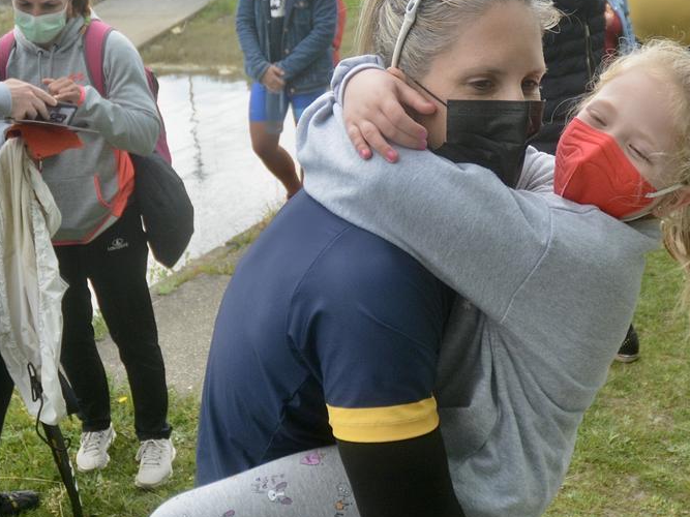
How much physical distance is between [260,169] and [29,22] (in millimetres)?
4390

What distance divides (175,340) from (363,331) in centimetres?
389

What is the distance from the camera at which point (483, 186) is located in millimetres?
1510

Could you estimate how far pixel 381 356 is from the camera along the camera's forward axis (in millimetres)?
1433

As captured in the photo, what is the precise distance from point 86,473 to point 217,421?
8.63 ft

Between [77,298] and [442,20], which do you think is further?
[77,298]

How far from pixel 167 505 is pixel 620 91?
956 mm

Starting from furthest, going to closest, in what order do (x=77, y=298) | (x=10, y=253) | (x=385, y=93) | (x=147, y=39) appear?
1. (x=147, y=39)
2. (x=77, y=298)
3. (x=10, y=253)
4. (x=385, y=93)

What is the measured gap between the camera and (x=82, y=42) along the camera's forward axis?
3861 mm

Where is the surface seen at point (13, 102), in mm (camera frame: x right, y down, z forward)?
(-970, -457, 3261)

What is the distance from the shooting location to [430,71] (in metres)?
1.60

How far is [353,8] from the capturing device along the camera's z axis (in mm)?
14557

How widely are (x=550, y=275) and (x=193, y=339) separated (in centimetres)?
384

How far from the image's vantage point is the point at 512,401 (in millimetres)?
1610

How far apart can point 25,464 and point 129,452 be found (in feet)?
1.27

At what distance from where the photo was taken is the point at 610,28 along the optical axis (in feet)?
16.2

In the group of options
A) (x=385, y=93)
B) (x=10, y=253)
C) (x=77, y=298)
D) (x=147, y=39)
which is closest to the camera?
(x=385, y=93)

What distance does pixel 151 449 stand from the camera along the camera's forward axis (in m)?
4.07

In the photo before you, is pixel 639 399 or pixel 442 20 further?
pixel 639 399

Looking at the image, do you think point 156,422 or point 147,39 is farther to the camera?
point 147,39

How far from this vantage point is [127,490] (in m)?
4.04

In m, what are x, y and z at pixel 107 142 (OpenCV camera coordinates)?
(-0.81, -0.40, 3.79)

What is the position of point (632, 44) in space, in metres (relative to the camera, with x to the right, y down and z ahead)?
(1.18, -0.87, 4.50)
